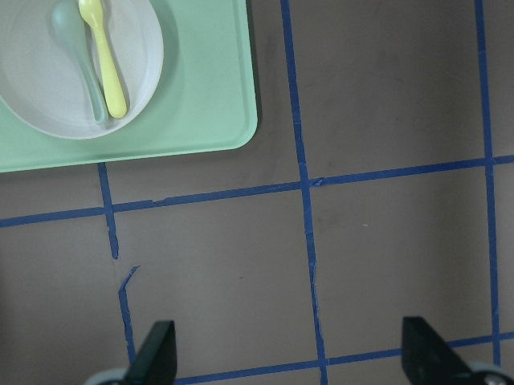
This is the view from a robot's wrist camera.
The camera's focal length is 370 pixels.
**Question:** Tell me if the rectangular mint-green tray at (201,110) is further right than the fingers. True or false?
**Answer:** false

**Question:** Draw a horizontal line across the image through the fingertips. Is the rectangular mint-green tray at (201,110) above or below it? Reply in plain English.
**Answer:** The rectangular mint-green tray at (201,110) appears above the fingertips in the image.

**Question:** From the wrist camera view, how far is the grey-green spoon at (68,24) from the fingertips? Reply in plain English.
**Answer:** The distance separating the grey-green spoon at (68,24) from the fingertips is 42.8 cm.

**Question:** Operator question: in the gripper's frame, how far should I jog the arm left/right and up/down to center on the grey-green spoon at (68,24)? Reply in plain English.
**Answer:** The alignment correction needed for the grey-green spoon at (68,24) in the gripper frame is 23.1 cm left and 22.2 cm up.

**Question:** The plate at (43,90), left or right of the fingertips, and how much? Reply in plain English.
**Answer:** The lateral move that lines the hand up with the plate at (43,90) is 26.7 cm left.

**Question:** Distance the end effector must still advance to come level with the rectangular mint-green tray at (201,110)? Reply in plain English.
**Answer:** The approach-axis offset between the TCP and the rectangular mint-green tray at (201,110) is 30.3 cm.

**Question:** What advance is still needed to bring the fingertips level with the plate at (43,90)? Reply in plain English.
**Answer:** In the gripper's forward direction, the gap from the tips to the plate at (43,90) measures 29.0 cm.

